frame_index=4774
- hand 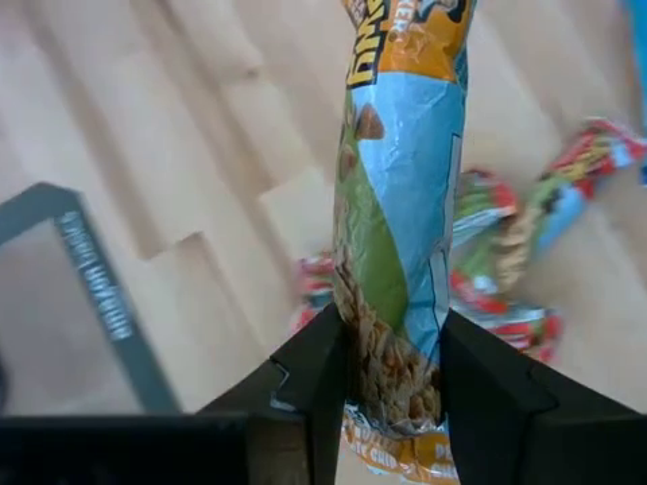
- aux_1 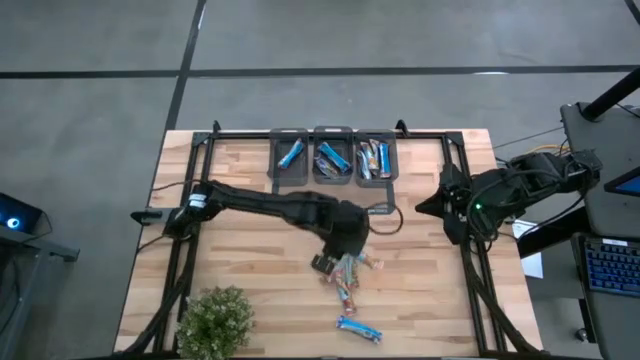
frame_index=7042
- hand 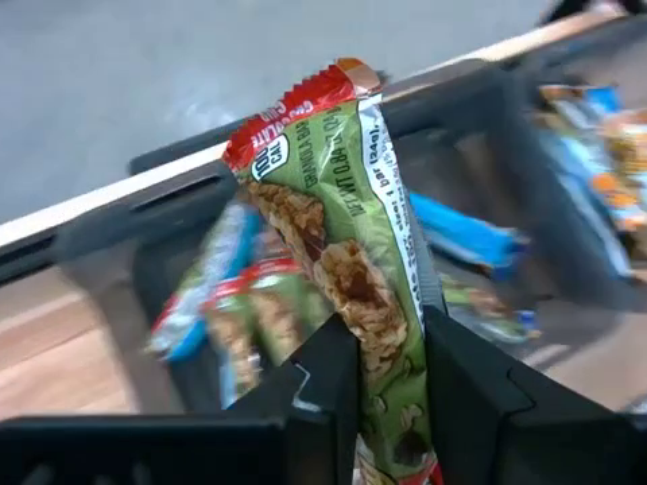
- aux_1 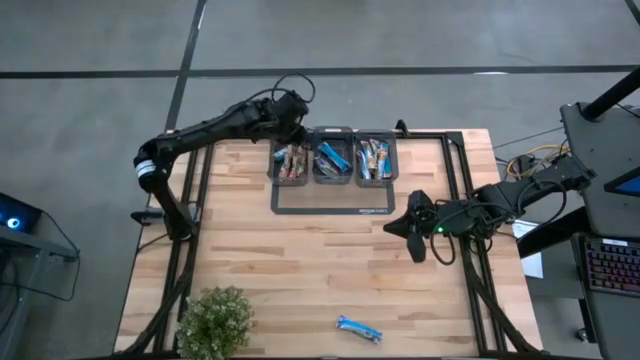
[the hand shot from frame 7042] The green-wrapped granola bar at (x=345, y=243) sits 8.6 centimeters from the camera.
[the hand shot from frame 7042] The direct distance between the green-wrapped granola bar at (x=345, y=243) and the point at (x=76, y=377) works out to 28.4 centimeters.
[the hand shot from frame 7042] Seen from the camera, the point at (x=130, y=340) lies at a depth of 30.2 centimeters.
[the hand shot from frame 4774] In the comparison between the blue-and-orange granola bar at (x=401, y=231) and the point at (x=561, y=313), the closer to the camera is the blue-and-orange granola bar at (x=401, y=231).
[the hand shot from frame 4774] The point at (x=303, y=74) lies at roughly 28.1 centimeters from the camera.
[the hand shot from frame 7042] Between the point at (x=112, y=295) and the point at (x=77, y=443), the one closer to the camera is the point at (x=77, y=443).
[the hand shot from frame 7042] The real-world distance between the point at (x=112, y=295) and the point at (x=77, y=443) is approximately 29.9 centimeters.
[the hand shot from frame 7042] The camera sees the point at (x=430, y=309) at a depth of 9.7 centimeters.
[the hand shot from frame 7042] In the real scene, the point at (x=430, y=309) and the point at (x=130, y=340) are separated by 26.3 centimeters, point to point.
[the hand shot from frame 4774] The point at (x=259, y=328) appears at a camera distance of 27.4 centimeters.
